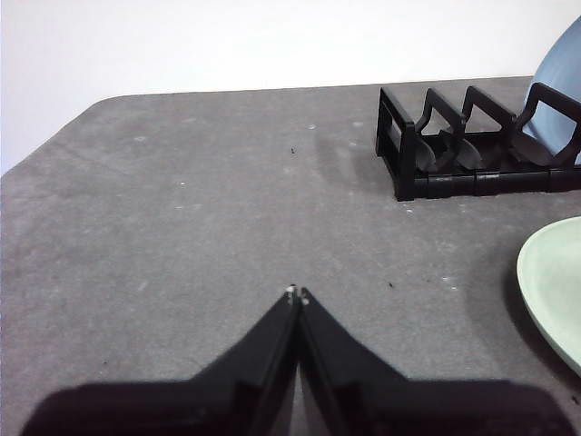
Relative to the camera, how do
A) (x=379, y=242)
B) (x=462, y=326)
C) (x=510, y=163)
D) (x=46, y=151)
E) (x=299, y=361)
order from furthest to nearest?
(x=46, y=151) → (x=510, y=163) → (x=379, y=242) → (x=462, y=326) → (x=299, y=361)

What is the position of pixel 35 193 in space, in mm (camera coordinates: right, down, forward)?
(-281, -27, 446)

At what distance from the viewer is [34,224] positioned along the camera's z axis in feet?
1.292

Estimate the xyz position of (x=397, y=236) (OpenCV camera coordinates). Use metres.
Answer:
(0.086, 0.016, 0.356)

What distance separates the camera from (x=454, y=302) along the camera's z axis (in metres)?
0.289

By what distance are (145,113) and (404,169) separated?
44.9 cm

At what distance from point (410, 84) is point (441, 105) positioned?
1.094 ft

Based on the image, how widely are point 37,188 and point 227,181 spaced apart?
0.208 metres

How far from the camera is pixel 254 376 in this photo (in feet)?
0.260

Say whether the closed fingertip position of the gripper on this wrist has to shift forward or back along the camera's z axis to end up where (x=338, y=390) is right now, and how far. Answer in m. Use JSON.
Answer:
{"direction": "back", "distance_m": 0.063}

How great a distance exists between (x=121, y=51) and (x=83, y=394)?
2.555 ft

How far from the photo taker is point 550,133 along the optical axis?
0.457 metres

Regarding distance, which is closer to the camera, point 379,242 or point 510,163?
point 379,242

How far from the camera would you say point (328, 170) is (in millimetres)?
467

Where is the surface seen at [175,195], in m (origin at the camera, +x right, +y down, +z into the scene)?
(-0.127, -0.024, 0.430)

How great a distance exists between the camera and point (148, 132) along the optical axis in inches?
23.19

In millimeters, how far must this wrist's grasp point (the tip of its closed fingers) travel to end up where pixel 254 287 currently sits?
180

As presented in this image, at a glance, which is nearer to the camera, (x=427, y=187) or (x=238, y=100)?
(x=427, y=187)

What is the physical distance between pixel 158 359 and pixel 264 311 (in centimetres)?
7.4

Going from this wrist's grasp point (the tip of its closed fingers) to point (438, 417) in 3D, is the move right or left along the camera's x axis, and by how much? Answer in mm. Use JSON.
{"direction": "right", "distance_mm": 18}

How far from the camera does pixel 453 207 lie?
392 millimetres

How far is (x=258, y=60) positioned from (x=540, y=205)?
525 millimetres

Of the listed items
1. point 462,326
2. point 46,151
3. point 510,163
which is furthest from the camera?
point 46,151

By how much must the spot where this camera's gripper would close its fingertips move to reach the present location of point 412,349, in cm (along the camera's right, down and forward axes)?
(7.1, 5.4, 12.4)

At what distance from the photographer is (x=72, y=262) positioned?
13.47 inches

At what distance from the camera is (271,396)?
0.081 meters

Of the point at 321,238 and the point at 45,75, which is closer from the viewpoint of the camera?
the point at 321,238
